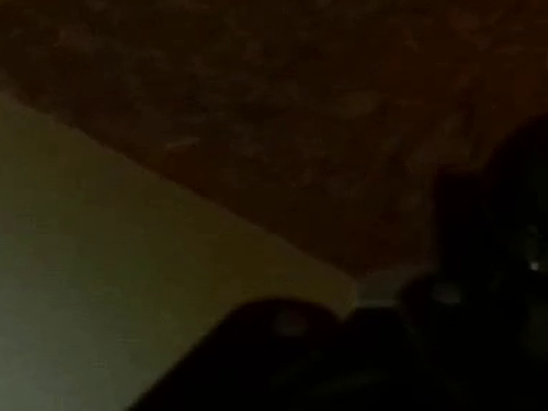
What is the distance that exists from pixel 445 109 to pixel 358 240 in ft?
0.212

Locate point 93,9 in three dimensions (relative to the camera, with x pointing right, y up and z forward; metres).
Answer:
(-0.048, 0.053, 0.285)

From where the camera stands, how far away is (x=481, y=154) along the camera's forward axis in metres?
0.310

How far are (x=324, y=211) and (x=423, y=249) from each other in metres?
0.037

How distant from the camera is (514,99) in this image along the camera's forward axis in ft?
0.959

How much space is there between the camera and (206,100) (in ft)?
1.002

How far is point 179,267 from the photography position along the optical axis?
1.676ft

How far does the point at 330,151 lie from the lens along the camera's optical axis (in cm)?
31.6

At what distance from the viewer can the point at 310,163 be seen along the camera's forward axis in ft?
1.053

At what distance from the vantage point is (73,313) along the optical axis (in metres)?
0.485

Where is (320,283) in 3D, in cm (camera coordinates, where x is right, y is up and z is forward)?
(2.5, -3.9, 54.1)

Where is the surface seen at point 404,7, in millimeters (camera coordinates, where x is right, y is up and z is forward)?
(35, 53, 273)

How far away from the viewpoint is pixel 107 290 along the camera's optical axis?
0.493 meters

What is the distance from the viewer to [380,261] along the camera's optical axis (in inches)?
13.88
